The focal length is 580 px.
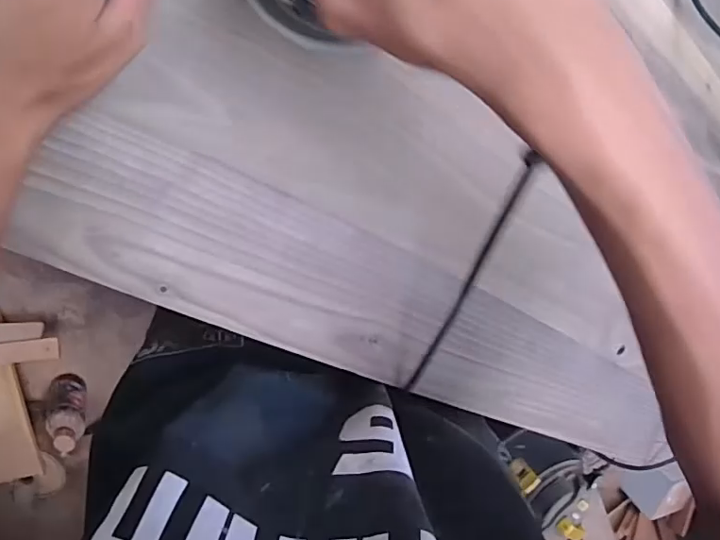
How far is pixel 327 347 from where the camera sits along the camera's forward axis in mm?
415

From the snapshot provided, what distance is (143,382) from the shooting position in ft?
1.521

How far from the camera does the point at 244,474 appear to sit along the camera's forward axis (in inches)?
12.79

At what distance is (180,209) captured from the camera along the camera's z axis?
0.335m

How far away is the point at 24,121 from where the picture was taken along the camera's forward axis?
0.241 m

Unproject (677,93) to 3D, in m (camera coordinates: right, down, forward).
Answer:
(0.281, -0.152, 0.437)

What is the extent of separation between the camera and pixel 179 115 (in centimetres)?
31.5

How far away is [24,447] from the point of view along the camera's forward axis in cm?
108.4

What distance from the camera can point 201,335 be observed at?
1.697ft

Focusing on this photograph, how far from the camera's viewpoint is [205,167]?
331mm

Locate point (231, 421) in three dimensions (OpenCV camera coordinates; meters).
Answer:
(-0.083, 0.099, 0.365)
